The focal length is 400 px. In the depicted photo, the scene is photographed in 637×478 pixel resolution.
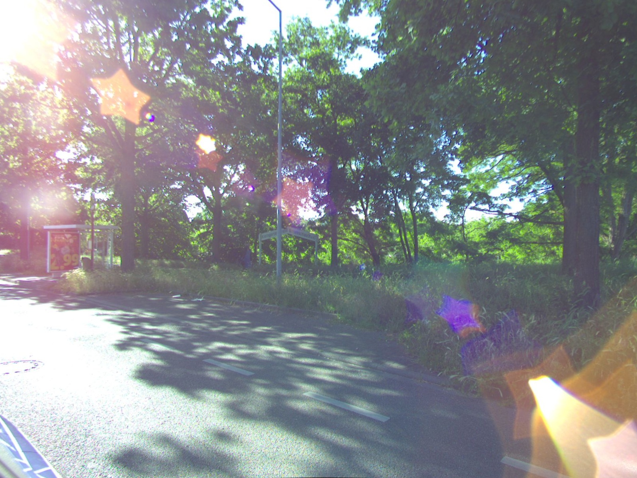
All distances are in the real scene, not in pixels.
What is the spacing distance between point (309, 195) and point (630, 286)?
44.3 ft

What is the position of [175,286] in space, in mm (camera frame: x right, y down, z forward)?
(-4630, 1484, 12960)

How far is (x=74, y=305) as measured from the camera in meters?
10.9

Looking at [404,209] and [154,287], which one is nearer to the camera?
[154,287]

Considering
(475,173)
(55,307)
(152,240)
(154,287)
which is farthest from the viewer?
(152,240)

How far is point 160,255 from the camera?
3277 centimetres

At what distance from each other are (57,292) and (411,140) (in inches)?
527

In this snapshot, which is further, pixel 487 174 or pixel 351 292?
pixel 487 174

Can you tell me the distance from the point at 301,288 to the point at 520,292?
5073 millimetres

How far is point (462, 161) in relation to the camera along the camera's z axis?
2423 centimetres

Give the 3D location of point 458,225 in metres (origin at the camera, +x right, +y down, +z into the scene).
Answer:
(8.52, -0.81, 24.09)

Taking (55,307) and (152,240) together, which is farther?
(152,240)

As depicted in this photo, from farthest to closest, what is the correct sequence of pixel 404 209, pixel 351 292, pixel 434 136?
1. pixel 404 209
2. pixel 351 292
3. pixel 434 136

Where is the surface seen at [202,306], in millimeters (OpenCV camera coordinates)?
(-3051, 1706, 10485)

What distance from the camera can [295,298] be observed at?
30.8 feet

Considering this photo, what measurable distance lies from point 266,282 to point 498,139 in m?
6.71

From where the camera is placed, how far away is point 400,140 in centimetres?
549

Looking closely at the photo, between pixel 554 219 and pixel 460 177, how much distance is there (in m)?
5.83

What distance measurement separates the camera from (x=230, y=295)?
11.2 meters

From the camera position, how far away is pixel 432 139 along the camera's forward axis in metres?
4.69

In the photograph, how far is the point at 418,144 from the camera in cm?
477

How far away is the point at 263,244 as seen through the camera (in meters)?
27.5

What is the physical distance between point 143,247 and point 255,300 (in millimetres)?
25440
